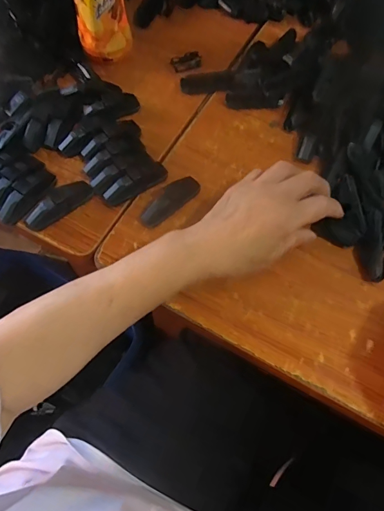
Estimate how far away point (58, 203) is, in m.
0.388
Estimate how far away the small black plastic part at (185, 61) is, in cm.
50.4
